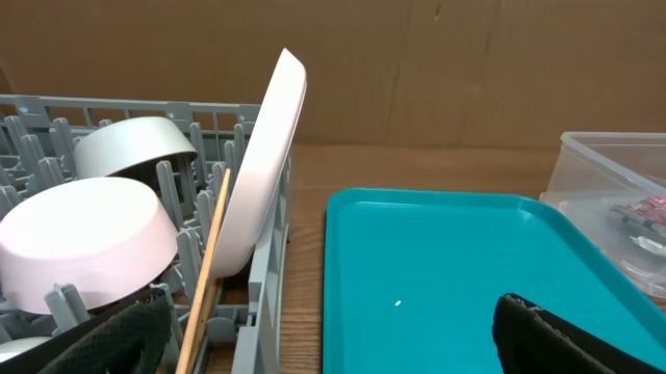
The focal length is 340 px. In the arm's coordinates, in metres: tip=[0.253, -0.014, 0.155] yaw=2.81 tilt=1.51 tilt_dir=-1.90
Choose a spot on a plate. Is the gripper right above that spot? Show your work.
Plate: at (269, 157)
Going straight down, the gripper lands: below the image
Gap right in the image ≈ -0.036 m
Gap up in the image ≈ 0.104 m
Image right, in the arm's axes = (cos(yaw), sin(yaw)) = (cos(2.81), sin(2.81)) = (-0.946, 0.326)
Image up, in the arm's axes = (-sin(yaw), cos(yaw)) = (-0.326, -0.946)
Move = gap right · image right + gap up · image up = -0.036 · (-0.946, 0.326) + 0.104 · (-0.326, -0.946) = (0.000, -0.110) m
New position = tip + move = (0.253, -0.014) + (0.000, -0.110) = (0.253, -0.124) m
Length of the move = √(0.000² + (-0.110)²) = 0.110 m
Lined up (within 0.02 m)? 0.110 ≥ 0.02, so no
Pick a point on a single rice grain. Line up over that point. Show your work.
Single rice grain: at (398, 302)
Going straight down, the gripper lands: below the image
Gap right in the image ≈ 0.071 m
Gap up in the image ≈ 0.149 m
Image right, in the arm's axes = (cos(yaw), sin(yaw)) = (cos(2.81), sin(2.81)) = (-0.946, 0.326)
Image up, in the arm's axes = (-sin(yaw), cos(yaw)) = (-0.326, -0.946)
Move = gap right · image right + gap up · image up = 0.071 · (-0.946, 0.326) + 0.149 · (-0.326, -0.946) = (-0.116, -0.118) m
New position = tip + move = (0.253, -0.014) + (-0.116, -0.118) = (0.137, -0.132) m
Length of the move = √((-0.116)² + (-0.118)²) = 0.165 m
Lined up before the move (within 0.02 m)? 0.165 ≥ 0.02, so no
